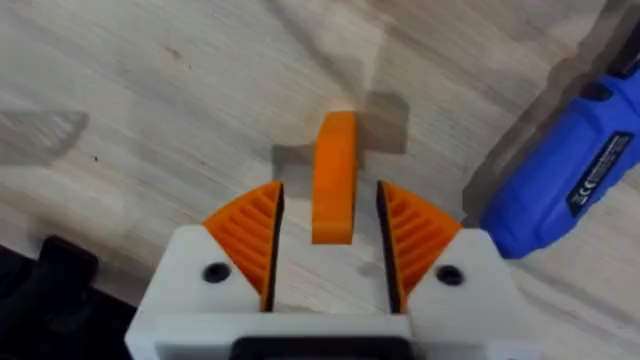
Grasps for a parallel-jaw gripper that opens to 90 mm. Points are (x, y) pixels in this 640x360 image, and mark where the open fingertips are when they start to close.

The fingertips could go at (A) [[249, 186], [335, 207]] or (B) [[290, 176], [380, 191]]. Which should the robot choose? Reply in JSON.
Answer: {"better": "B", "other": "finger_hits_object"}

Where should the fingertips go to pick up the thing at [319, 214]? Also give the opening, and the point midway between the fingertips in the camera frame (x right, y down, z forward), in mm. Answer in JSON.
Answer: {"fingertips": [[295, 181], [373, 178]], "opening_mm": 41, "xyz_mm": [5, 3, 191]}

